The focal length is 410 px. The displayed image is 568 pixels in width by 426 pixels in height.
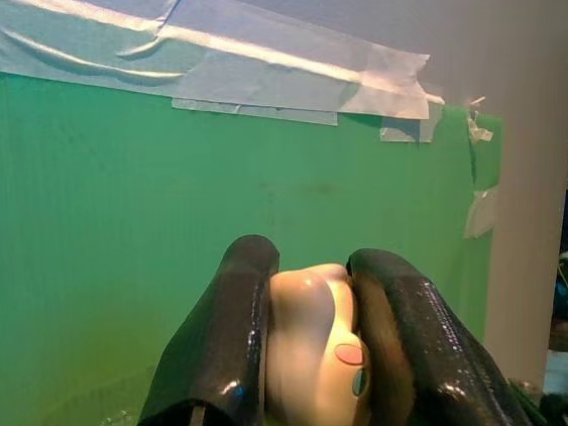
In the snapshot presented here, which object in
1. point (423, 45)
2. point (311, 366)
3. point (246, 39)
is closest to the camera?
point (311, 366)

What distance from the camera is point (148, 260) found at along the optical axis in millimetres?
169

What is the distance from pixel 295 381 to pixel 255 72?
16.4 cm

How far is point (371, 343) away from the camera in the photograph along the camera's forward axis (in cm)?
7.1

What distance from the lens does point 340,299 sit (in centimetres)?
8.0

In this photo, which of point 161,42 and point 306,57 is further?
point 306,57

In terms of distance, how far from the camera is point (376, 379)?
0.224 ft

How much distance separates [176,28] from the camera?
16.9cm

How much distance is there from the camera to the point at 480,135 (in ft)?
1.34

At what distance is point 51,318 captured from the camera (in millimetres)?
144

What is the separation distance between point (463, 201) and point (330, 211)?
207 mm

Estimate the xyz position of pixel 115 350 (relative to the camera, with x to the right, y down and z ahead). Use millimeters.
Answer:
(-68, 56, 162)

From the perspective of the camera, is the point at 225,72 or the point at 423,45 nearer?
the point at 225,72

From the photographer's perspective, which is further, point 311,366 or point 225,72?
point 225,72

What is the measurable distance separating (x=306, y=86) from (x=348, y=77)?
0.04 meters

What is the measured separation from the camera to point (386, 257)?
8.5 centimetres

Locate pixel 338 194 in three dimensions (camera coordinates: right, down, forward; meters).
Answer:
(0.034, -0.011, 0.257)

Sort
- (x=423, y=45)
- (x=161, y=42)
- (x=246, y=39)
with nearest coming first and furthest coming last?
(x=161, y=42), (x=246, y=39), (x=423, y=45)

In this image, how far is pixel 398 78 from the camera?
29.4 centimetres

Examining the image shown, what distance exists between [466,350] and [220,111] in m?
0.15

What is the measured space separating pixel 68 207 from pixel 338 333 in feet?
0.38

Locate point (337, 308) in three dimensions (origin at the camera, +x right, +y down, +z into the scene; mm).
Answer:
(10, 18, 77)

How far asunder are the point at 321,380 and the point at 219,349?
0.76 inches
